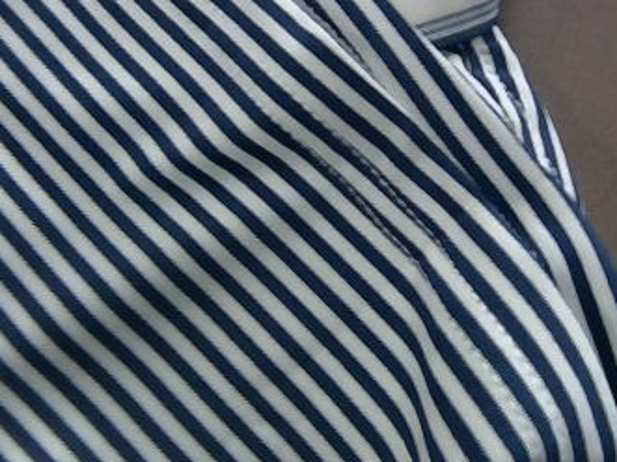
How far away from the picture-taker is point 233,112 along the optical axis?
0.182 meters

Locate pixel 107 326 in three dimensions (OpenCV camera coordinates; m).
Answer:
(-0.040, 0.019, 0.177)

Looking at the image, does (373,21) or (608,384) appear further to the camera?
(373,21)

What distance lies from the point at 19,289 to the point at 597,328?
115 mm

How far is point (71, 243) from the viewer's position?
0.595 ft

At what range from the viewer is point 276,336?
172 mm

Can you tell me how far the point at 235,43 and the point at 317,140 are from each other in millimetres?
30

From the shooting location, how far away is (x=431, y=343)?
16.1 centimetres

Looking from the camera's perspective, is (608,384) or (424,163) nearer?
(608,384)

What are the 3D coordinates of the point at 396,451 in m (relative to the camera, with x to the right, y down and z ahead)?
(0.017, 0.042, 0.162)

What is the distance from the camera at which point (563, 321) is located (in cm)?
15.5

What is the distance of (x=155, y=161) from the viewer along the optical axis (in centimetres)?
18.3

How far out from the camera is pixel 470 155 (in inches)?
6.79

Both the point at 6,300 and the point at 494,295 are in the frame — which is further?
the point at 6,300

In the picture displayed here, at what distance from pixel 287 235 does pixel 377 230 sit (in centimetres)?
1.8

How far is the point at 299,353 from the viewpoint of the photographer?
0.171 m

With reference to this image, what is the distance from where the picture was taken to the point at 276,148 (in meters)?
0.180

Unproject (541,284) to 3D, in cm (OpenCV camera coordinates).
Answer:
(4.3, 1.0, 15.8)

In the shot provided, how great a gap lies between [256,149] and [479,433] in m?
0.073

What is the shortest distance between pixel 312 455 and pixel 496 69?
0.091m
